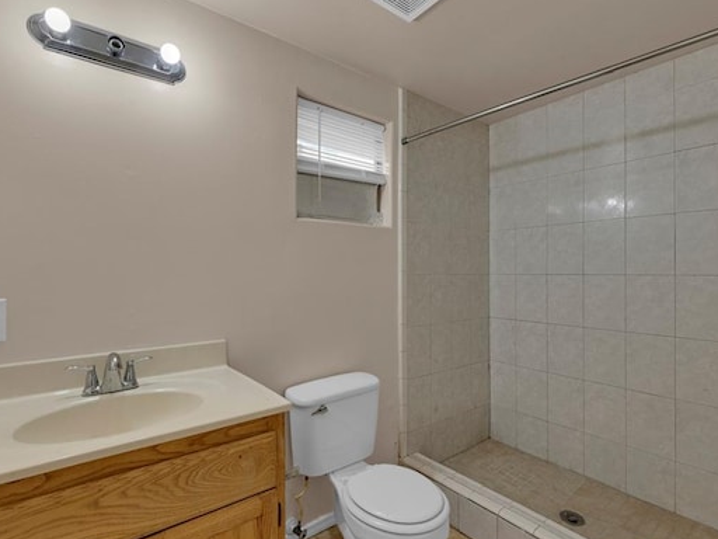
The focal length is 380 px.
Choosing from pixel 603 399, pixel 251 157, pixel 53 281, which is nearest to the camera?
pixel 53 281

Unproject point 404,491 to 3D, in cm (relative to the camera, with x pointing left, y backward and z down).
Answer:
(-17, -144, 84)

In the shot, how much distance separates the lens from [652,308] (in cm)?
192

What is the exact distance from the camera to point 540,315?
2.37m

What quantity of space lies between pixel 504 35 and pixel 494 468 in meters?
2.30

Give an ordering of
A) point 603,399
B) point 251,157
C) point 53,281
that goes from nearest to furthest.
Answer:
point 53,281 < point 251,157 < point 603,399

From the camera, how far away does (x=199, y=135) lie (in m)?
1.49

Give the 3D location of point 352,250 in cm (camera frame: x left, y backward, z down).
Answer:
(3, -194, -10)

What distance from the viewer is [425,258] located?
7.36 ft

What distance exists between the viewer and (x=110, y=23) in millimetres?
1322

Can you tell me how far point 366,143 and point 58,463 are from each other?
70.9 inches

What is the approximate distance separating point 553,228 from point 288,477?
2001 mm

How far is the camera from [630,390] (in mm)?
1989

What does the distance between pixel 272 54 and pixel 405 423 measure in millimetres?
1969

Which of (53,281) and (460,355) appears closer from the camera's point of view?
(53,281)

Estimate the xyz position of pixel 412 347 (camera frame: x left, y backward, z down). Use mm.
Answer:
(-312, -2182, 445)

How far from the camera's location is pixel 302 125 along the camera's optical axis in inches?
72.4

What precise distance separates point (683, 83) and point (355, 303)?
1930 millimetres

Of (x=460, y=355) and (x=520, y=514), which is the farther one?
(x=460, y=355)

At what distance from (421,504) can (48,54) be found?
193 cm

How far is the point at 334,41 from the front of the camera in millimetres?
1716

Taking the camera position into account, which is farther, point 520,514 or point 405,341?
point 405,341

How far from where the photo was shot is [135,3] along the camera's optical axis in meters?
1.36
